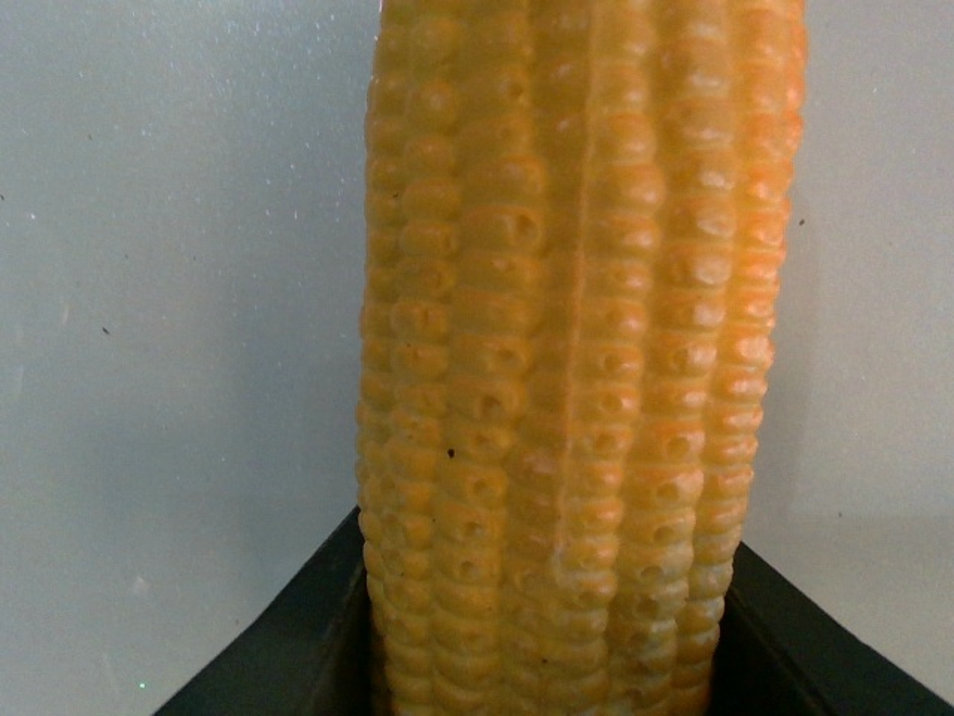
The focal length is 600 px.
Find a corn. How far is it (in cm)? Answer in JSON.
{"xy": [582, 157], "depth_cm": 5.6}
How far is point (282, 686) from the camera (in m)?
0.06
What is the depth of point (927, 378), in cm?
10.2
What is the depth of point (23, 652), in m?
0.12
